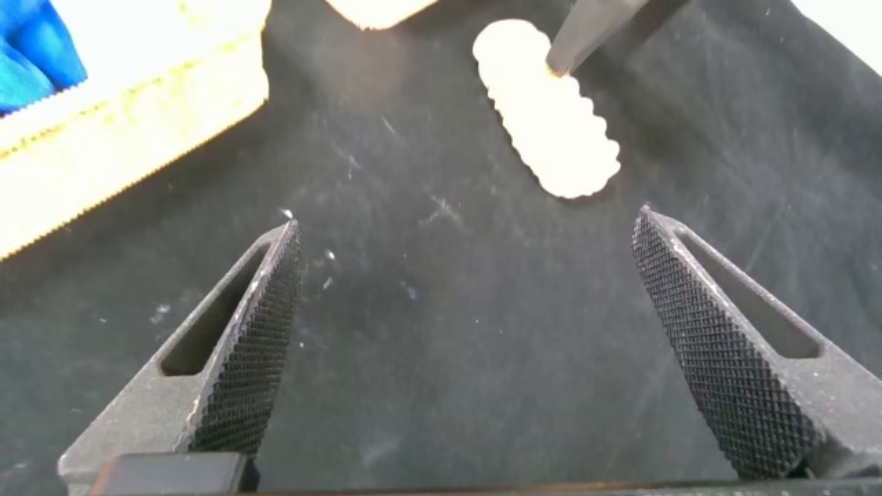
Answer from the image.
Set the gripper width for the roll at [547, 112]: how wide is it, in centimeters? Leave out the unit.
6.0
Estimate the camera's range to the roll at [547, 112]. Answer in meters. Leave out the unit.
0.312
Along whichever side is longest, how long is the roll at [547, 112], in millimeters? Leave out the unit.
149
